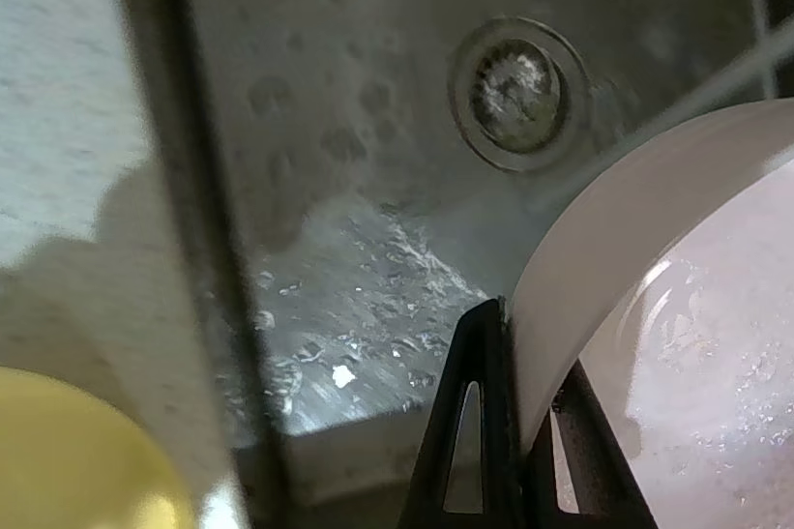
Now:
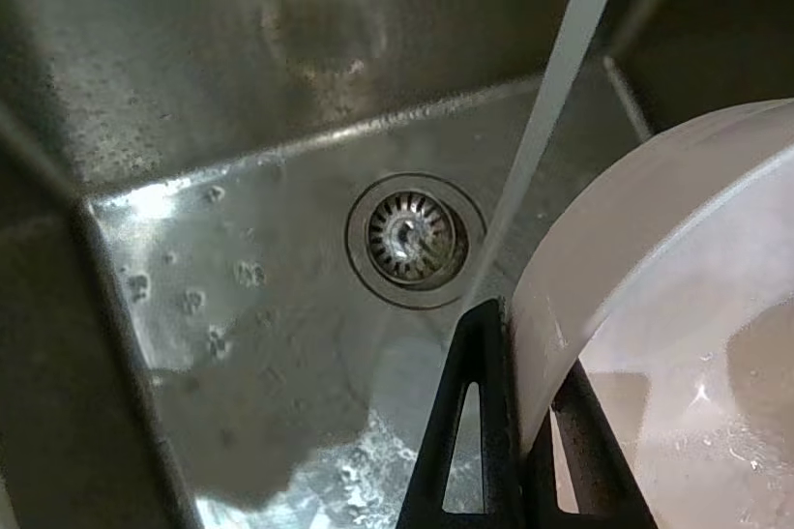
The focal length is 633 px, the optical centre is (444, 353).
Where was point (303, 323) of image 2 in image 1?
[393, 160]
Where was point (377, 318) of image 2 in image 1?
[467, 171]
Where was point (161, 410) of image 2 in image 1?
[239, 221]
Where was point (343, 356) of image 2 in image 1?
[428, 203]
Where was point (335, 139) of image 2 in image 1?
out of view
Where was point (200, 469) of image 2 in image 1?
[273, 289]
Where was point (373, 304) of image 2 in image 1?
[465, 155]
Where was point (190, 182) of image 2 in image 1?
out of view
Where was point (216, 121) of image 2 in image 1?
out of view
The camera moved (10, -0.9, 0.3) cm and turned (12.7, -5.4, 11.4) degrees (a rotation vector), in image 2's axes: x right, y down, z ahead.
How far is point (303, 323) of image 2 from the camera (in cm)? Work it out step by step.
Same point in image 1: (393, 160)
Lens distortion: small
Corrected for the turn = (393, 160) rotated by (-12.7, 5.4, -11.4) degrees = (432, 313)
Parallax in x = 432 - 303 = 129 px
Pixels from centre = 432 - 444 = -12 px
Depth = (focal length × move right - pixels from centre × move ahead) / parallax = (633 × 10 - (-12) × 0.3) / 129 = (6330 - (-3.6)) / 129 = 6333.6 / 129 = 49.1 cm
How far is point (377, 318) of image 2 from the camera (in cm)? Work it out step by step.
Same point in image 1: (467, 171)
Lens distortion: small
Corrected for the turn = (467, 171) rotated by (-12.7, 5.4, -11.4) degrees = (503, 308)
Parallax in x = 503 - 377 = 126 px
Pixels from centre = 503 - 444 = 59 px
Depth = (focal length × move right - pixels from centre × move ahead) / parallax = (633 × 10 - 59 × 0.3) / 126 = (6330 - 17.7) / 126 = 6312.3 / 126 = 50.1 cm
